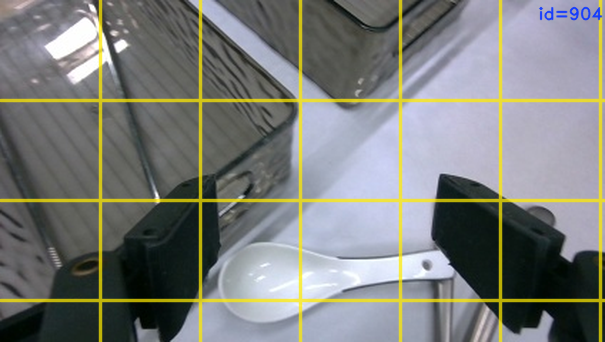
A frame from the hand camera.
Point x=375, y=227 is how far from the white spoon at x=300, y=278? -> 57 mm
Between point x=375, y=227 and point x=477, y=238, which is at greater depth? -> point x=375, y=227
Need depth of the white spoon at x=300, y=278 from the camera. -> 182 mm
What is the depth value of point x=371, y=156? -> 216 mm
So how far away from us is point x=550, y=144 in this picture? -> 223 mm
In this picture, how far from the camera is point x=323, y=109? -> 228 mm
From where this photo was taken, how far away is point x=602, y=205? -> 207 mm
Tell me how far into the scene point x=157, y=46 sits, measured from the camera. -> 241 mm
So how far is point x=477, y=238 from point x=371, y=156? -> 138 mm
